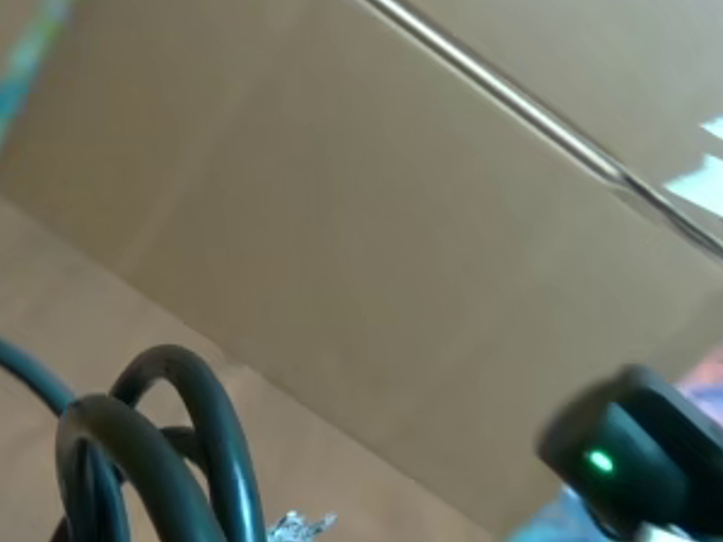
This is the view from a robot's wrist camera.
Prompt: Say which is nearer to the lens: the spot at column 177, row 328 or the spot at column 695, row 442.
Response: The spot at column 695, row 442

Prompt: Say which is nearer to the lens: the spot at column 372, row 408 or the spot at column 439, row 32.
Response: The spot at column 439, row 32

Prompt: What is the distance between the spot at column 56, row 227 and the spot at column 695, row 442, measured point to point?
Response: 76.3 cm

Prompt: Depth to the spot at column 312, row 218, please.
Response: 89.4 cm

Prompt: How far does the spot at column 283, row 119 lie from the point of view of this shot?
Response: 86.0 cm

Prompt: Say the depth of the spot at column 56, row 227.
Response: 91.9 cm

